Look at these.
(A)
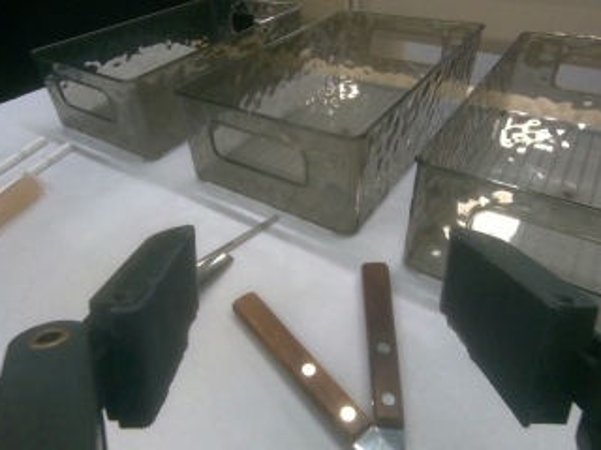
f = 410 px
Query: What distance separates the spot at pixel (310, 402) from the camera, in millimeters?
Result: The spot at pixel (310, 402) sits about 195mm away.
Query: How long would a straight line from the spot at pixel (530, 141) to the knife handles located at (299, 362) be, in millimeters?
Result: They're about 305mm apart.
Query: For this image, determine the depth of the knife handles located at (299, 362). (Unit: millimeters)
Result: 200mm, roughly.
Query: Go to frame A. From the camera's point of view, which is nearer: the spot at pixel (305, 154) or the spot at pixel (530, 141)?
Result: The spot at pixel (305, 154) is in front.
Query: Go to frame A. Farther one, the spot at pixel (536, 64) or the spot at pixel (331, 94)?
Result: The spot at pixel (331, 94), I'd say.
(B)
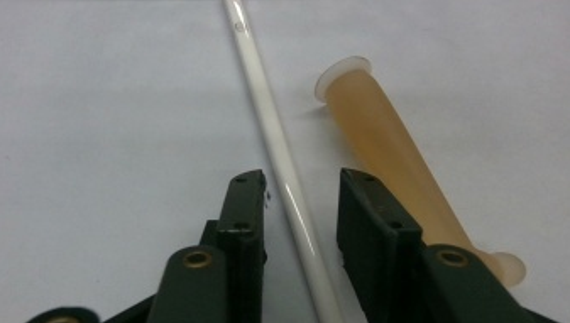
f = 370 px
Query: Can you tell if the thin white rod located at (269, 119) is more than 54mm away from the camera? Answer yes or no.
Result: Yes
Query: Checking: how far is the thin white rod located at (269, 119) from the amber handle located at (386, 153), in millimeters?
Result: About 42mm apart.
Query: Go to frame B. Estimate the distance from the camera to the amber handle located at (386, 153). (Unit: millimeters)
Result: Estimated at 113mm.
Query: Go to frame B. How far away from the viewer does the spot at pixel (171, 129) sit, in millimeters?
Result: Somewhere near 130mm.
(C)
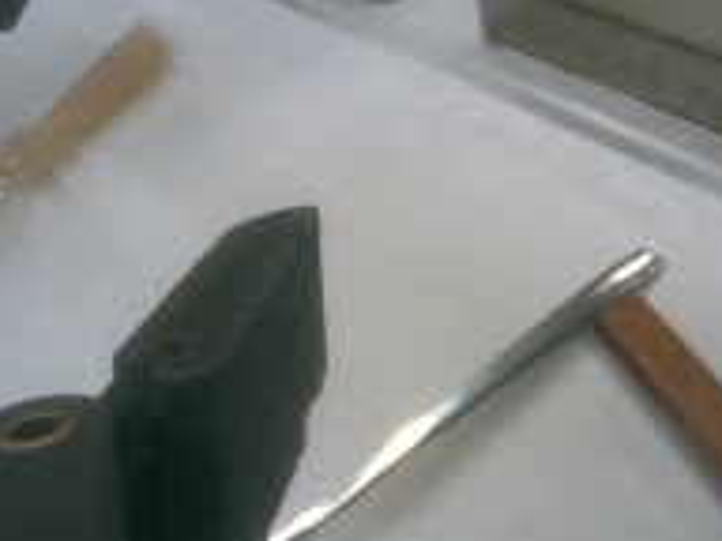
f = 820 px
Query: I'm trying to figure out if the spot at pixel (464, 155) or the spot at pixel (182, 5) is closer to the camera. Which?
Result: Should be the spot at pixel (464, 155).
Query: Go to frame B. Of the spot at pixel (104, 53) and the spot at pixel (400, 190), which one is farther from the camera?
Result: The spot at pixel (104, 53) is the farther one.
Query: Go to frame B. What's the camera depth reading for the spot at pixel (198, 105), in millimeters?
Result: Approximately 135mm.
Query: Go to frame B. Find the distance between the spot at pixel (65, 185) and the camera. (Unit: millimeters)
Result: Roughly 118mm from the viewpoint.
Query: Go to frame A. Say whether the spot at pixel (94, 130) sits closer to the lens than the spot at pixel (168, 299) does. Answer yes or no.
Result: No
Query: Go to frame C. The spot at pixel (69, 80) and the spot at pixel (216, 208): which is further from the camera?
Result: The spot at pixel (69, 80), it's more distant.
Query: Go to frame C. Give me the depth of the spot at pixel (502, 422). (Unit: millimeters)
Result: Maybe 207mm.
